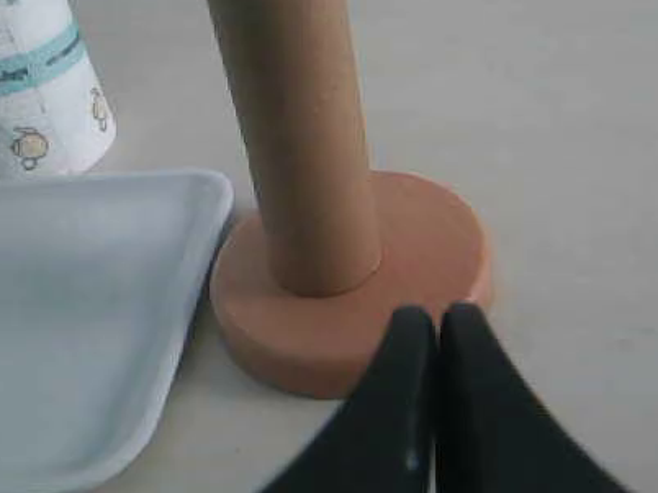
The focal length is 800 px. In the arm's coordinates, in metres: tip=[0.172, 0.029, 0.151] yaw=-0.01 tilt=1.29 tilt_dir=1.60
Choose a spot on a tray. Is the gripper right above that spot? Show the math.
Tray: at (61, 284)
Going straight down, the gripper lands: below the picture
Gap right in the picture ≈ -0.201 m
Gap up in the picture ≈ 0.201 m
Picture right, in the arm's axes = (cos(yaw), sin(yaw)) = (cos(-0.01), sin(-0.01)) = (1.000, -0.010)
Picture up, in the arm's axes = (-sin(yaw), cos(yaw)) = (0.010, 1.000)
Move = gap right * picture right + gap up * picture up = -0.201 * (1.000, -0.010) + 0.201 * (0.010, 1.000) = (-0.199, 0.203) m
New position = tip + move = (0.172, 0.029) + (-0.199, 0.203) = (-0.027, 0.232) m
Distance to move = sqrt((-0.199)^2 + 0.203^2) = 0.284 m
Lined up (within 0.02 m)? 0.284 >= 0.02, so no
